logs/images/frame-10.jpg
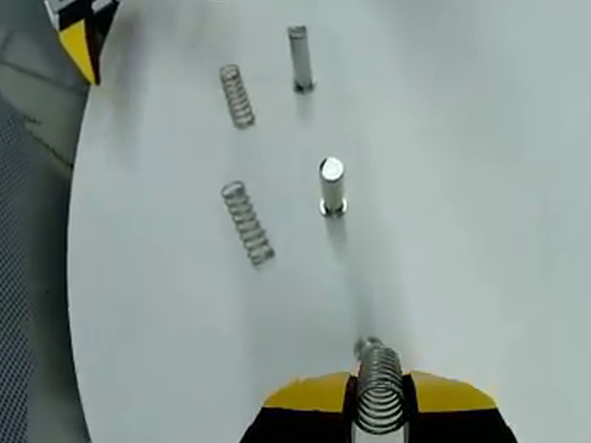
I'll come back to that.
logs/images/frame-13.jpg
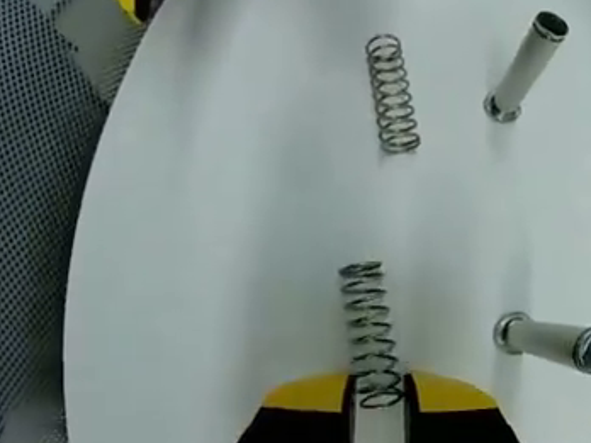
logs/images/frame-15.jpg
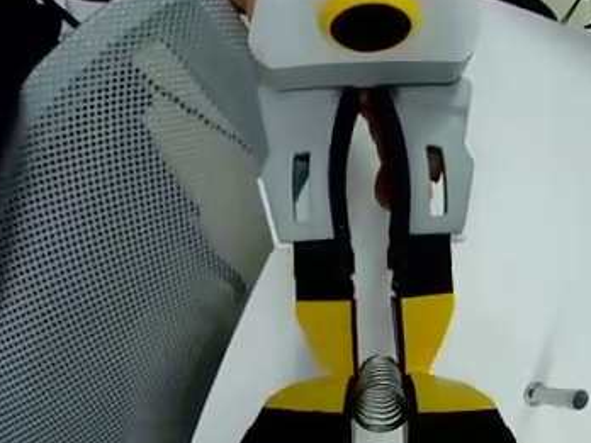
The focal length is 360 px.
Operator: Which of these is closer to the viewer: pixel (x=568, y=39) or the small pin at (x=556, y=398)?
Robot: the small pin at (x=556, y=398)
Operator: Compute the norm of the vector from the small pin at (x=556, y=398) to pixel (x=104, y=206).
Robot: 26.4 cm
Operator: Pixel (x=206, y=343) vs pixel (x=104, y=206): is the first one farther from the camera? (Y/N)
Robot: Y
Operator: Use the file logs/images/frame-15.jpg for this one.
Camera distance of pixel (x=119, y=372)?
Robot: 19.6 cm
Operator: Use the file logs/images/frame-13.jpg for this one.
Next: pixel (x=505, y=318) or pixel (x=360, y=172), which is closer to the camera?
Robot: pixel (x=505, y=318)
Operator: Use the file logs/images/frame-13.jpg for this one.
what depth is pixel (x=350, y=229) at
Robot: 13.2 cm
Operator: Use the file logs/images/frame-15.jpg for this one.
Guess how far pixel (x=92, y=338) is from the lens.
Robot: 17.9 cm
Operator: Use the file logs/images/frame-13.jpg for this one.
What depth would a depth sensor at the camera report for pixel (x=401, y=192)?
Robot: 13.1 cm
